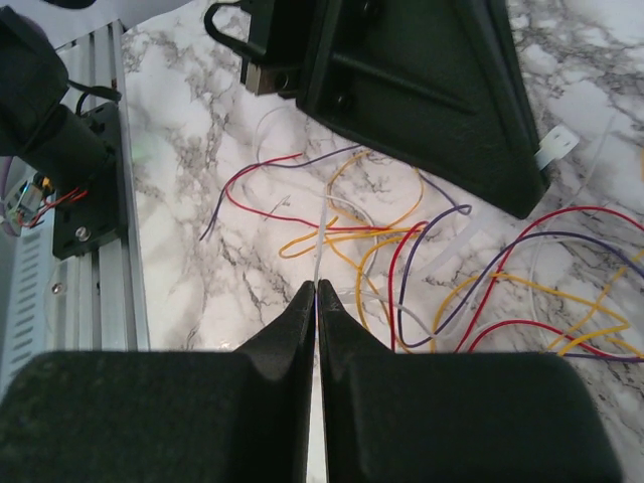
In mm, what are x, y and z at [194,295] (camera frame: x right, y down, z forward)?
(-96, 38, 291)

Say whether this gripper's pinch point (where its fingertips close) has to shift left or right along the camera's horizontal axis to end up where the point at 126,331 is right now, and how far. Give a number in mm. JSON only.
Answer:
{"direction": "left", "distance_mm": 142}

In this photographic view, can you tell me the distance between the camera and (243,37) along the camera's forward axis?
45.7 cm

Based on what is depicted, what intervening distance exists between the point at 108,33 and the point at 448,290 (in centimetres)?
59.7

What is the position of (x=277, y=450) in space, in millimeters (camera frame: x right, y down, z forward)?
(-6, 28, 54)

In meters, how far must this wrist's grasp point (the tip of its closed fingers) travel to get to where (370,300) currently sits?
0.115

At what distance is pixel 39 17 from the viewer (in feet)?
1.812

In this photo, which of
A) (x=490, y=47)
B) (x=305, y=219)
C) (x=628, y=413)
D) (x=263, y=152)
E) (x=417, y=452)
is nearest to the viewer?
(x=417, y=452)

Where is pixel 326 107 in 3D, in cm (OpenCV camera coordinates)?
(0.1, -4.7, 13.6)

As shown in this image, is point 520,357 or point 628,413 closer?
point 520,357

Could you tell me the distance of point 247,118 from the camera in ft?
1.249

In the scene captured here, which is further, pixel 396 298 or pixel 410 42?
pixel 396 298

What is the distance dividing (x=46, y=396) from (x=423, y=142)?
121 millimetres

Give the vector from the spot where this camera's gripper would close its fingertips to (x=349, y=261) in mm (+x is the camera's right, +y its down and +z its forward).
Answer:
(23, -6, 126)

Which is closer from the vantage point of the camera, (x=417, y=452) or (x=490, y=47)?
(x=417, y=452)

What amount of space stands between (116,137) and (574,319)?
1.420 ft

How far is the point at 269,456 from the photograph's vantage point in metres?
0.049

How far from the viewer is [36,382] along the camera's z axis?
32 millimetres

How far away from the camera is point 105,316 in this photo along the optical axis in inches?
12.03

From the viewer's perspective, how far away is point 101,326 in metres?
0.301

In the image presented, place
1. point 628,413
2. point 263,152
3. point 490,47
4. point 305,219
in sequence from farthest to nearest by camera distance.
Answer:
point 263,152 > point 305,219 > point 628,413 > point 490,47

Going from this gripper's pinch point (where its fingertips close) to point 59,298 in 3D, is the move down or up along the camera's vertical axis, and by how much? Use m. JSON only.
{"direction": "down", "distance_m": 0.027}

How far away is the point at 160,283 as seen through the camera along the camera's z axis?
12.03 inches

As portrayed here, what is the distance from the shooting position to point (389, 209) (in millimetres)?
287

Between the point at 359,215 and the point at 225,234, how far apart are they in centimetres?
10.7

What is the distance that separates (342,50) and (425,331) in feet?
0.556

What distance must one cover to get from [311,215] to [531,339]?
16.8cm
